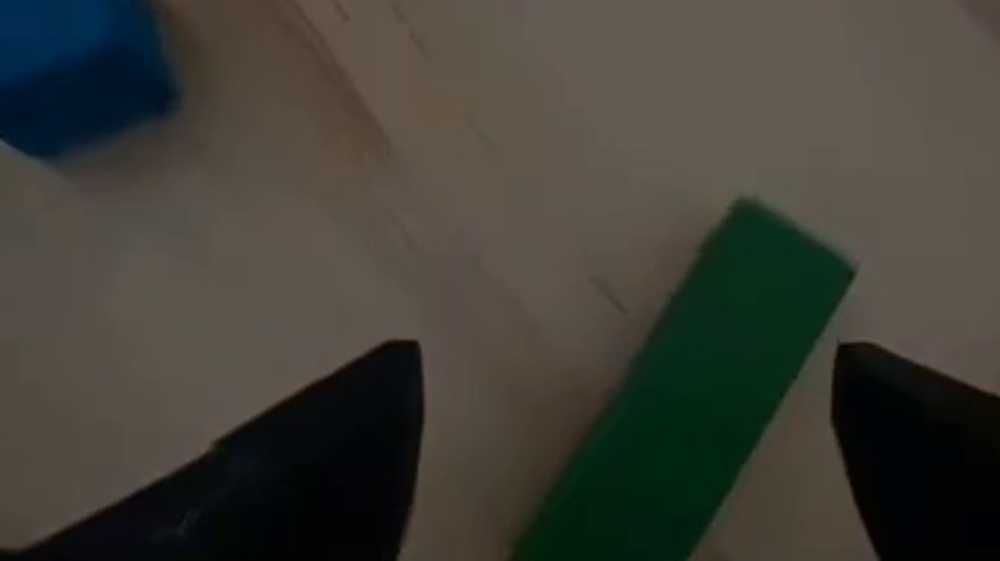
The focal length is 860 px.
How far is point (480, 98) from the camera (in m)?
0.17
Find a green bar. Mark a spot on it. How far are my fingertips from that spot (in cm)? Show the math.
Where the fingertips would meet: at (635, 371), depth ~ 10.9 cm
Green bar: at (682, 417), depth ~ 14.4 cm
Ahead = object depth - fingertip depth = 14.4 - 10.9 = 3.5 cm
Right of the fingertips ~ 1.1 cm
Down from the fingertips ~ 1.4 cm
Distance = sqrt(ahead**2 + right**2 + down**2) = sqrt(3.5**2 + 1.1**2 + 1.4**2) = 3.9 cm
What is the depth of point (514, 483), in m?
0.15
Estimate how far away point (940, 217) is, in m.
0.17
